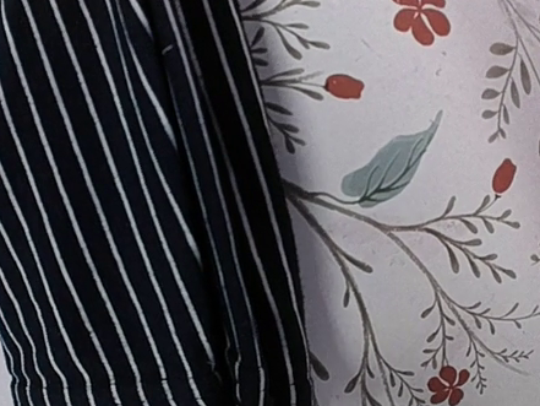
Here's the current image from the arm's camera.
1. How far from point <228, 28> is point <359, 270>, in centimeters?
Approximately 6.9 centimeters.
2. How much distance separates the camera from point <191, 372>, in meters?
Approximately 0.103 meters.
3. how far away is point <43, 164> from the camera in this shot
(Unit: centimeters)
Approximately 9.7 centimeters.
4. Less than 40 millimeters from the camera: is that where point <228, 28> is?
Nope.
